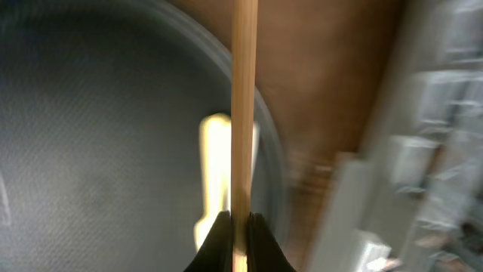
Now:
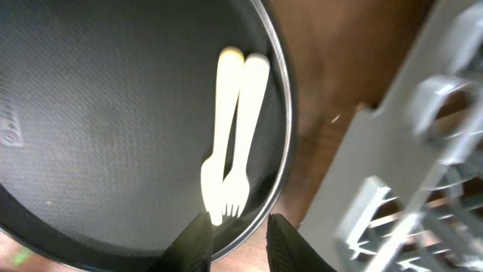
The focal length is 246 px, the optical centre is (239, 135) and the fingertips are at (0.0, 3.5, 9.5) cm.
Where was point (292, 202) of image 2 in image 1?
[292, 253]
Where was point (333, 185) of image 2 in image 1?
[333, 234]
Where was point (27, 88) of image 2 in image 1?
[17, 165]
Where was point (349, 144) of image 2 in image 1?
[342, 195]
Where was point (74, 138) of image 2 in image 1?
[65, 210]
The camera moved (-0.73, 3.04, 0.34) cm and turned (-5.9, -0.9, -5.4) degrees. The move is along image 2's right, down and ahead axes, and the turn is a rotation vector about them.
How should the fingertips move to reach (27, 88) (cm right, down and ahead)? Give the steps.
In image 1: (17, 165)
Lens distortion: small
With the camera's turn undone = (17, 165) rotated by (5.9, 0.9, 5.4) degrees = (24, 119)
Disparity in y = 119 - 88 = 31 px
Pixels from centre = 119 - 135 = -16 px
Depth = (focal length * move down - pixels from centre * move ahead) / disparity = (246 * 3.04 - (-16) * 0.34) / 31 = (747.84 - (-5.44)) / 31 = 753.28 / 31 = 24.3 cm
Right of the camera: about -21.2 cm
Down from the camera: about -4.6 cm
Offset = (right, down, depth) - fingertips = (-21.2, -4.6, 24.3) - (0.0, 3.5, 9.5) = (-21.2, -8.1, 14.8) cm
Would closing now pinch that exact spot? no
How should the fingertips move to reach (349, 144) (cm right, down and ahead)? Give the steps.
In image 1: (342, 195)
Lens distortion: small
With the camera's turn undone = (342, 195) rotated by (5.9, 0.9, 5.4) degrees = (339, 178)
Disparity in y = 178 - 144 = 34 px
Pixels from centre = 178 - 135 = 43 px
Depth = (focal length * move down - pixels from centre * move ahead) / disparity = (246 * 3.04 - 43 * 0.34) / 34 = (747.84 - 14.62) / 34 = 733.22 / 34 = 21.6 cm
Right of the camera = (x - centre x) * depth / focal length = (349 - 239) * 21.6 / 246 = 9.7 cm
Down from the camera = (y - centre y) * depth / focal length = (144 - 135) * 21.6 / 246 = 0.8 cm
Offset = (right, down, depth) - fingertips = (9.7, 0.8, 21.6) - (0.0, 3.5, 9.5) = (9.7, -2.7, 12.1) cm
Would closing now pinch that exact spot? no
